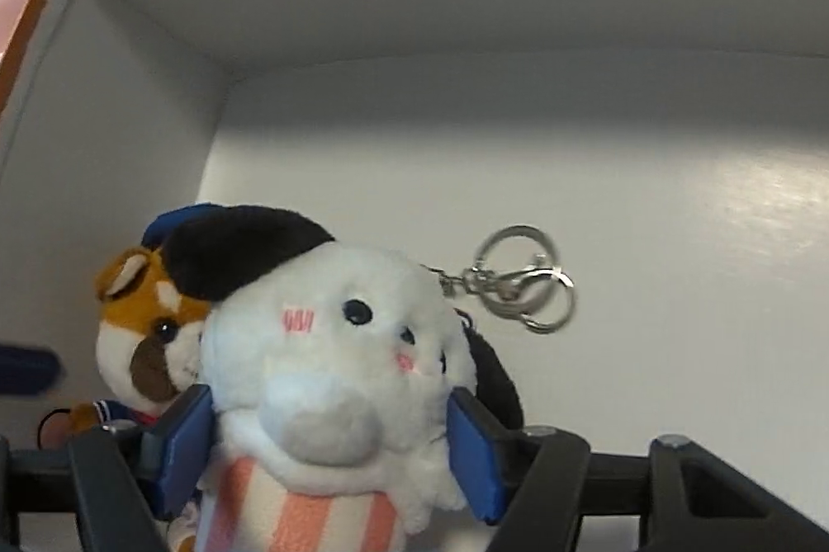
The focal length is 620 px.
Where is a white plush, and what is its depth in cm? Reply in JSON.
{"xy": [338, 405], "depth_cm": 11.7}
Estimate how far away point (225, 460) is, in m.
0.124
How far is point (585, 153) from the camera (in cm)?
19.2
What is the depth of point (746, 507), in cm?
6.4
